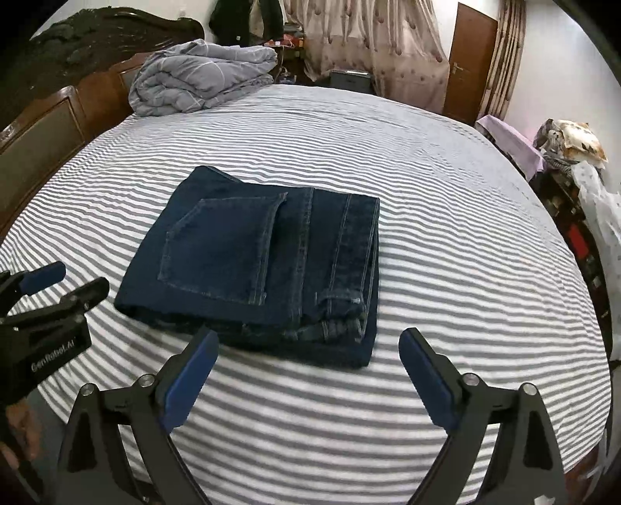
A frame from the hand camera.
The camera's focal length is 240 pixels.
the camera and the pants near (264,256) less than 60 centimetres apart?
Yes.

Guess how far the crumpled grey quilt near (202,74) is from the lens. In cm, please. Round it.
The crumpled grey quilt near (202,74) appears at a camera distance of 65 centimetres.

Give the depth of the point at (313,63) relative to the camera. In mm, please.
The estimated depth of the point at (313,63) from the camera is 2411 millimetres.

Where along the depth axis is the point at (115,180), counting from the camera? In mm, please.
Along the camera's viewing axis, the point at (115,180) is 425 millimetres out.

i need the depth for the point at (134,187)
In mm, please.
The point at (134,187) lies at roughly 403 millimetres from the camera.

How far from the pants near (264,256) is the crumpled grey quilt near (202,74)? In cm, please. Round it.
The segment joining the crumpled grey quilt near (202,74) and the pants near (264,256) has a length of 93 centimetres.

